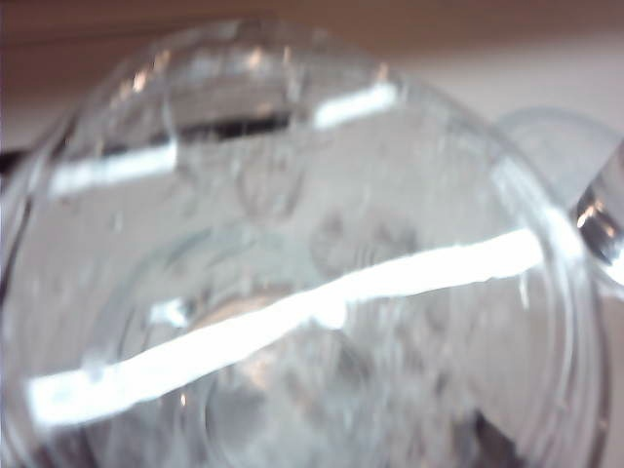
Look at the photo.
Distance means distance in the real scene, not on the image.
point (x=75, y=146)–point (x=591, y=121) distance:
0.282 meters
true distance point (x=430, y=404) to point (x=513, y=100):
0.191 meters
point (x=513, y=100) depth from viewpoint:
0.266 meters
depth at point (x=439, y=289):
0.189 meters
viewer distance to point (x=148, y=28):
0.265 meters
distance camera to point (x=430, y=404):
0.163 meters
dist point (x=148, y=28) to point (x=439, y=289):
0.225 meters
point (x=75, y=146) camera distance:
0.210 meters
